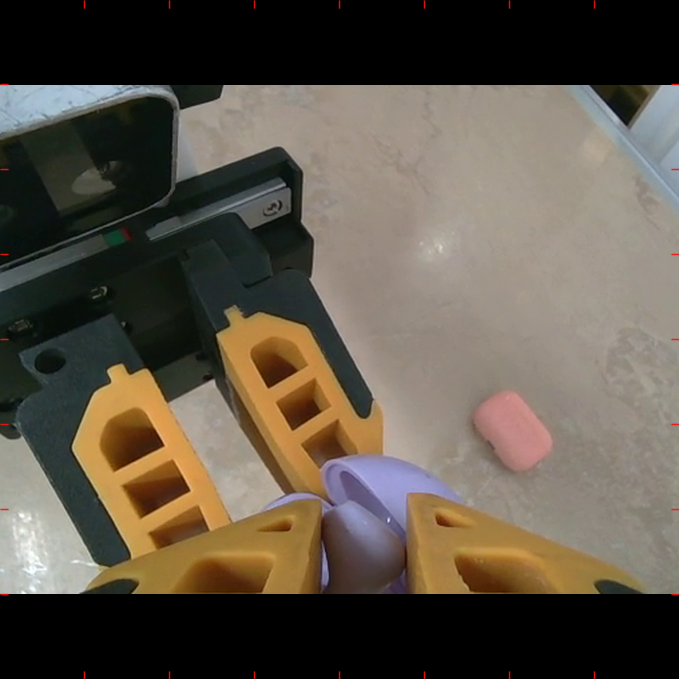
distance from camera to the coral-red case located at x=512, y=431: 16 in
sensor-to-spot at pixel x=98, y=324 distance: 5 in
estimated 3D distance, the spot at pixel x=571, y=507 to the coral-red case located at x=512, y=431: 3 in
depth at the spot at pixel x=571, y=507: 16 in
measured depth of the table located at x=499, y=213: 21 in
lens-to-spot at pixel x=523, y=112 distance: 24 in
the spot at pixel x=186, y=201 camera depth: 5 in
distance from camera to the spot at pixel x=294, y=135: 22 in
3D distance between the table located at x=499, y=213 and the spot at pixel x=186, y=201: 18 in
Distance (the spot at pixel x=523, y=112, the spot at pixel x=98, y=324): 24 in
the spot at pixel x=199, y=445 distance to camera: 16 in
